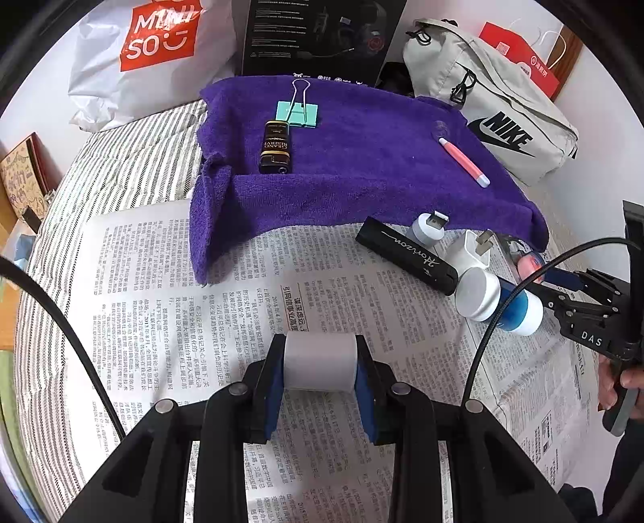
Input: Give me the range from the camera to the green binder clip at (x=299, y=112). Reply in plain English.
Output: About 8.2 inches from the camera.
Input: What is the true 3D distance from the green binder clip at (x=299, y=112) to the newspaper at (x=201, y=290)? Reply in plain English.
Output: Around 7.8 inches, point to point.
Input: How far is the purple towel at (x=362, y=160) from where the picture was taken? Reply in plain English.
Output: It's 8.1 inches away.
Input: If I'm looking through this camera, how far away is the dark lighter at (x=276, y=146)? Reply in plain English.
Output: Its depth is about 7.0 inches.
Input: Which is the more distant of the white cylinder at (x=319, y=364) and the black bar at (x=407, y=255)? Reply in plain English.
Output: The black bar is further.
